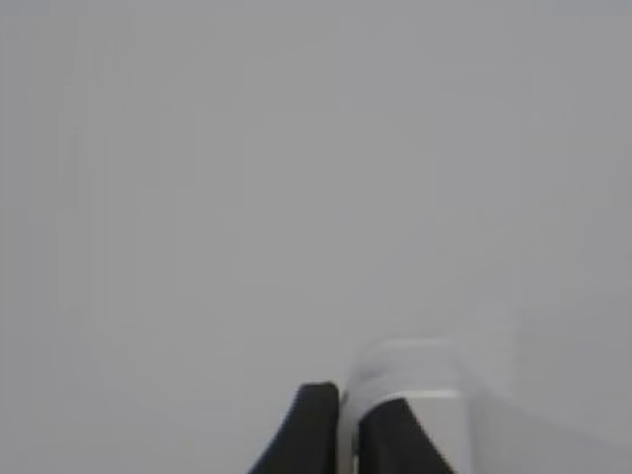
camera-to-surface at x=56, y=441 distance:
12.8 inches
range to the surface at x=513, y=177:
12.4 inches
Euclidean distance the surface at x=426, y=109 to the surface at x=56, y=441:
8.1 inches
